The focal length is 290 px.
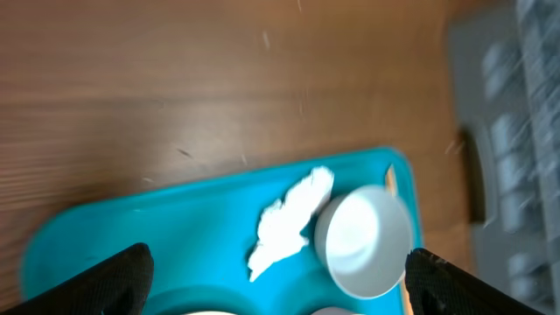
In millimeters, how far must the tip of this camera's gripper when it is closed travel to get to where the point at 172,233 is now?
211

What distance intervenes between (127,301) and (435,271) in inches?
3.48

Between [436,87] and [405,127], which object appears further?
[436,87]

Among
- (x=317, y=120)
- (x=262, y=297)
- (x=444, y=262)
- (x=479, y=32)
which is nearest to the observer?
(x=444, y=262)

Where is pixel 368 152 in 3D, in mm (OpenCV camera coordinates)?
(113, -7, 370)

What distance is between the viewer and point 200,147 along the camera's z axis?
0.292 metres

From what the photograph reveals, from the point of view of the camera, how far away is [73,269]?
0.239 m

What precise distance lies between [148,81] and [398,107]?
0.320m

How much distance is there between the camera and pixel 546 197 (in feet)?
1.181

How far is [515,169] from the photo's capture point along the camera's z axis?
0.381 meters

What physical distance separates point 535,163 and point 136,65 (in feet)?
1.592

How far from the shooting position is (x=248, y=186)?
12.07 inches

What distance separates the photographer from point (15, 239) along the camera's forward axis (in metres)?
0.229

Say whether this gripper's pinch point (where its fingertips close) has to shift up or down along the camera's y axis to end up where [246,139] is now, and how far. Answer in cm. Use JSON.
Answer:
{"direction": "up", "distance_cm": 5.4}

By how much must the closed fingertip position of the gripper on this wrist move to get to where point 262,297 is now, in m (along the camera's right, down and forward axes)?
(-0.020, 0.117, 0.211)

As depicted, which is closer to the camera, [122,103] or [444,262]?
[444,262]

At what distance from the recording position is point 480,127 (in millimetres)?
411

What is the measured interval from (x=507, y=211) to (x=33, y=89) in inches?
22.40

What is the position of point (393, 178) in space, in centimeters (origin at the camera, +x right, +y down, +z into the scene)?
(15.0, 2.7, 38.1)

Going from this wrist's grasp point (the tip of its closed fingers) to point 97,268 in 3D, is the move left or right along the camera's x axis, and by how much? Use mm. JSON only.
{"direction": "left", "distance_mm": 46}

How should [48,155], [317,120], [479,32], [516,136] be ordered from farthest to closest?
[479,32] > [516,136] > [317,120] > [48,155]

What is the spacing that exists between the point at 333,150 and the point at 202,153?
159mm

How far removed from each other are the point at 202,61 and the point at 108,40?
86mm

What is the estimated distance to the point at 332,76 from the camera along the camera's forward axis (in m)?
0.358

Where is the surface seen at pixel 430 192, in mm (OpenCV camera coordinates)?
(219, 51, 416)

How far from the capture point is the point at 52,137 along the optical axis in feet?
0.796

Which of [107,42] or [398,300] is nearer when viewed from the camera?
[107,42]
